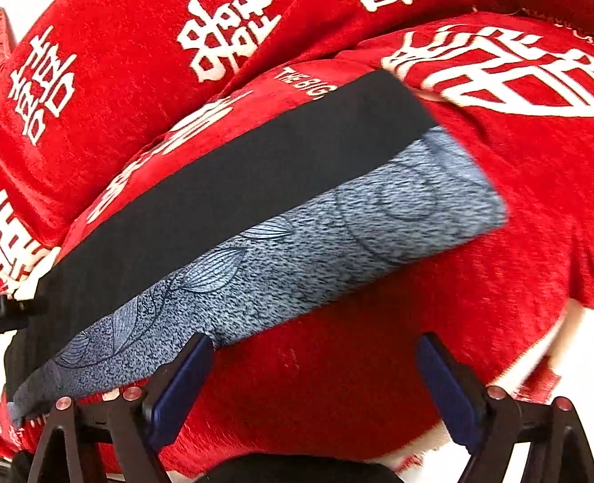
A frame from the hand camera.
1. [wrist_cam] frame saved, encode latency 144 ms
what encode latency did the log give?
the log gave an encode latency of 144 ms.
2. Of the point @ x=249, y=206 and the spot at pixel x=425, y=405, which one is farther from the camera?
The point @ x=249, y=206.
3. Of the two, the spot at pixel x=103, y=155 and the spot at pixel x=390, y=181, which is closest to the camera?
The spot at pixel x=390, y=181.
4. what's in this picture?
a folded black and patterned grey-blue piece of fabric lying on plush red fabric with white chinese characters, with a gripper's two fingers at the bottom.
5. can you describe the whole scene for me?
a long piece of cloth, part plain black and part speckled grey-blue with dark leafy line patterns, lies diagonally across soft red fabric. the red fabric has large white chinese characters and some lettering on it. two dark gripper fingers with blue pads reach in from the bottom edge.
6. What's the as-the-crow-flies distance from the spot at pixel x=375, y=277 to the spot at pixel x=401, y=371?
4.5 cm.
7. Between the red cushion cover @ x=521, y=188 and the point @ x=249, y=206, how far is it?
17.0 cm.
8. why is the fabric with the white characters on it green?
it's actually red, not green
